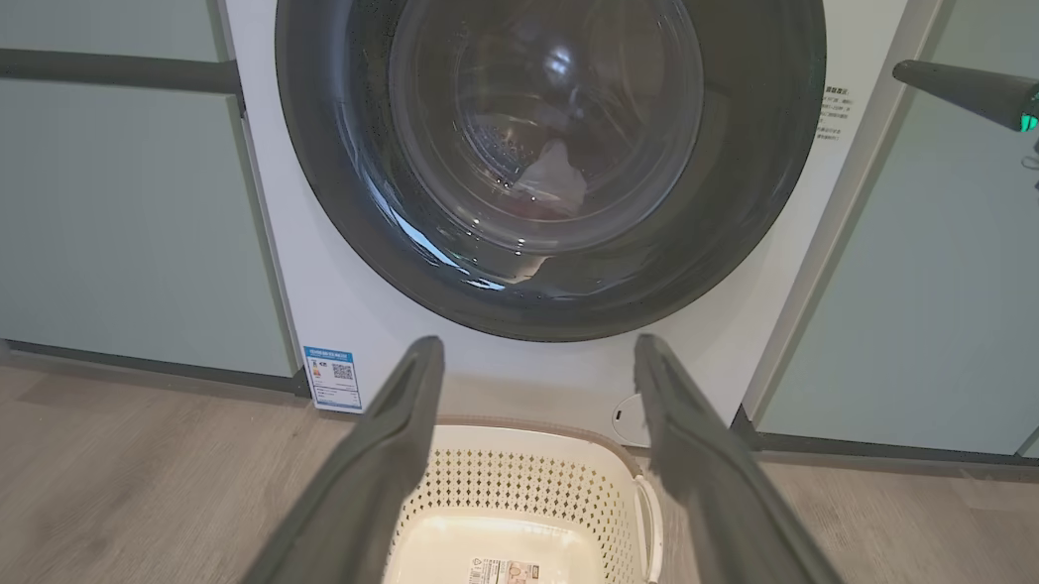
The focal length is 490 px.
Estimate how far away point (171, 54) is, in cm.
45.8
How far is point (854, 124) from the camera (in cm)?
44.5
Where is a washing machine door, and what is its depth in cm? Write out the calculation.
Pixel: (318, 149)
Edge pixels: (293, 146), (810, 146)
Apparent size = 810 - 293 = 517 px
Actual size: about 48.1 cm
Distance from the camera = focal length * actual size / apparent size = 490 * 48.1 / 517 = 45.6 cm
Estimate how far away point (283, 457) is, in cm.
68.8
